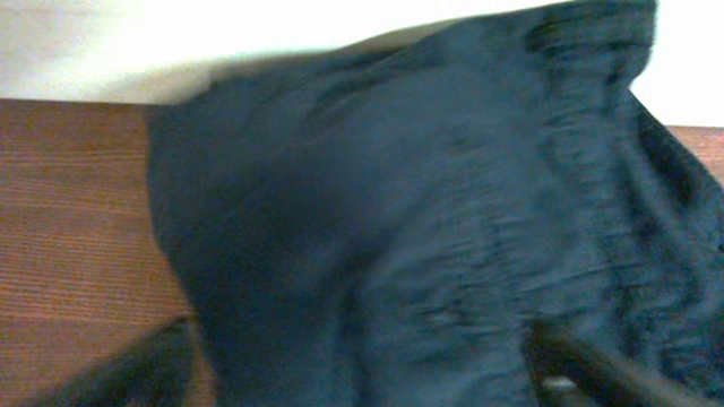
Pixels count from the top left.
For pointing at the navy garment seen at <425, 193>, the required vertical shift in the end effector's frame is down.
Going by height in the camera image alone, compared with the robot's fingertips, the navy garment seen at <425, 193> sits higher.
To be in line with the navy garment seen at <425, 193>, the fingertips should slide 1.6 inches to the right.
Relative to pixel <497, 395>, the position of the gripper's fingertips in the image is higher.
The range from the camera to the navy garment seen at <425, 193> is 9.6 inches.
